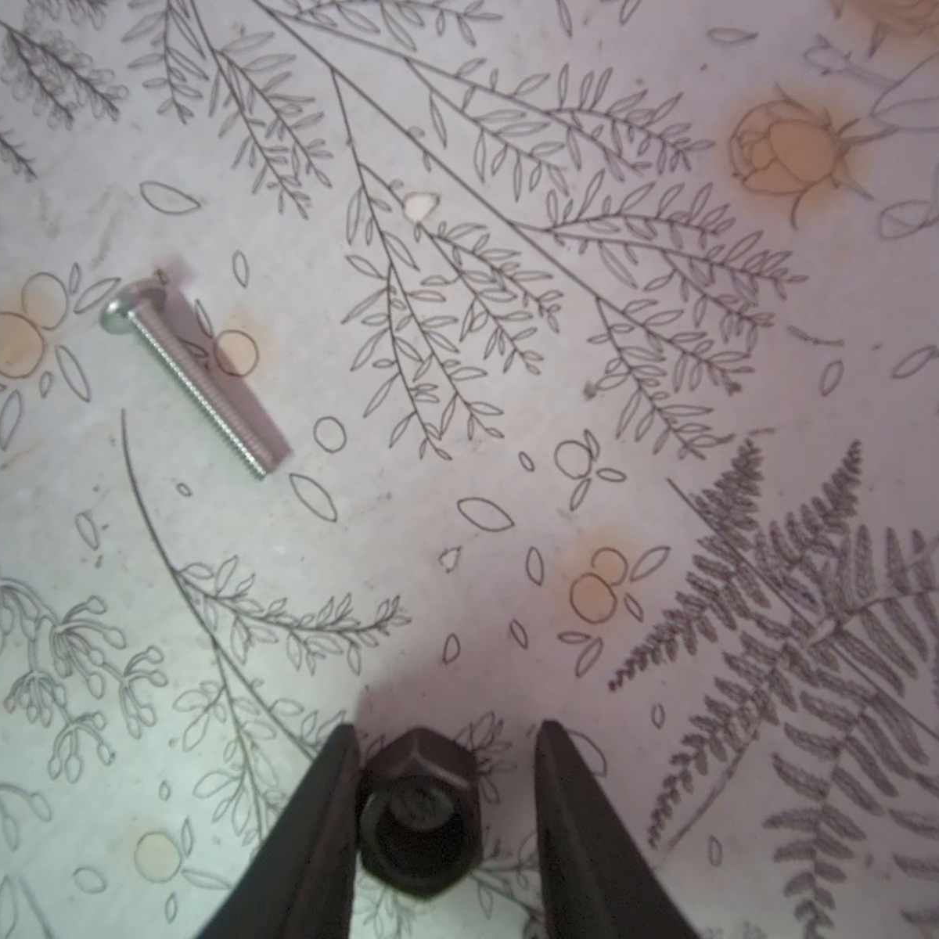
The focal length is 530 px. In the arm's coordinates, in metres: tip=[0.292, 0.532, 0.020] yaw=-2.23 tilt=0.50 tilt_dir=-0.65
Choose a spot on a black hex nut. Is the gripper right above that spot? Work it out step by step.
Black hex nut: pixel (420, 787)
Going straight down, the gripper lands at: (449, 761)
Gap right in the image ~ -0.004 m
Gap up in the image ~ -0.001 m
Image right, in the arm's axes = (cos(yaw), sin(yaw)) = (cos(-2.23), sin(-2.23)) = (-0.612, -0.790)
Image up, in the arm's axes = (-sin(yaw), cos(yaw)) = (0.790, -0.612)
Move = gap right * image right + gap up * image up = -0.004 * (-0.612, -0.790) + (-0.001) * (0.790, -0.612) = (0.002, 0.004) m
New position = tip + move = (0.292, 0.532) + (0.002, 0.004) = (0.294, 0.536) m
Length of the move = sqrt(0.002**2 + 0.004**2) = 0.004 m
Lined up (within 0.02 m)? 0.004 < 0.02, so yes
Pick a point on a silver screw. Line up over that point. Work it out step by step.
Silver screw: pixel (134, 311)
Going straight down, the gripper lands at: (449, 761)
Gap right in the image ~ -0.058 m
Gap up in the image ~ 0.076 m
Image right, in the arm's axes = (cos(yaw), sin(yaw)) = (cos(-2.23), sin(-2.23)) = (-0.612, -0.790)
Image up, in the arm's axes = (-sin(yaw), cos(yaw)) = (0.790, -0.612)
Move = gap right * image right + gap up * image up = -0.058 * (-0.612, -0.790) + 0.076 * (0.790, -0.612) = (0.096, -0.001) m
New position = tip + move = (0.292, 0.532) + (0.096, -0.001) = (0.388, 0.531) m
Length of the move = sqrt(0.096**2 + (-0.001)**2) = 0.096 m
Lined up already (within 0.02 m)? 0.096 >= 0.02, so no
